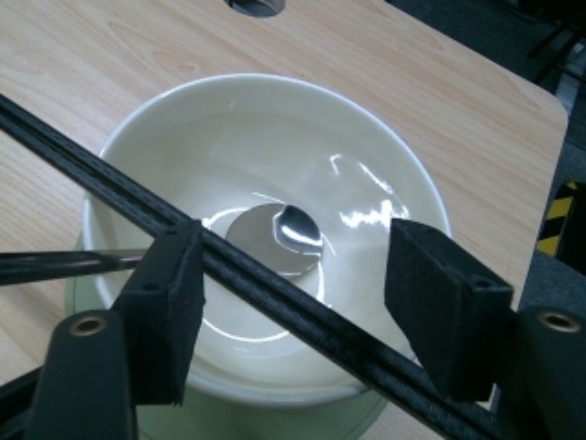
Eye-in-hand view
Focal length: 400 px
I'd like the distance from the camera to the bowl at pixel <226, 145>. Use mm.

169 millimetres

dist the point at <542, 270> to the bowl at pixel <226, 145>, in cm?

120.3 centimetres

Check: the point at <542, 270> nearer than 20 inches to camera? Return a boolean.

False

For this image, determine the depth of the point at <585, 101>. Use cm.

156.6 centimetres

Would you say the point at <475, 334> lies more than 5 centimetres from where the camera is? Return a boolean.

True

